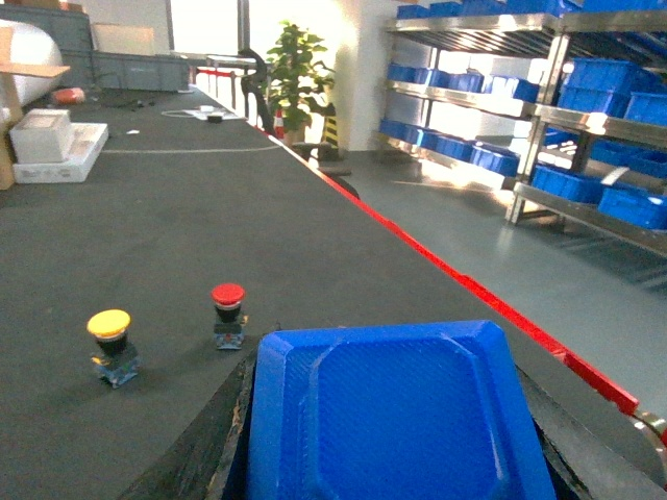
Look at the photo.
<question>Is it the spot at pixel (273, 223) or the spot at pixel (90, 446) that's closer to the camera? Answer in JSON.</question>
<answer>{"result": "spot at pixel (90, 446)"}</answer>
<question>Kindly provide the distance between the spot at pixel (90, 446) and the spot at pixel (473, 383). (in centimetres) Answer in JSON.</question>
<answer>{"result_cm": 43.6}</answer>
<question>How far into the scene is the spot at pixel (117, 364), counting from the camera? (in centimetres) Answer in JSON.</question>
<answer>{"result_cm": 44.2}</answer>
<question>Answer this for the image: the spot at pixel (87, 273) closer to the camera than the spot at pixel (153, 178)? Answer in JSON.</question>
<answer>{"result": true}</answer>
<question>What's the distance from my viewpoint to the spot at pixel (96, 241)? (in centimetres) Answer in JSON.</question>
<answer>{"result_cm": 76.7}</answer>
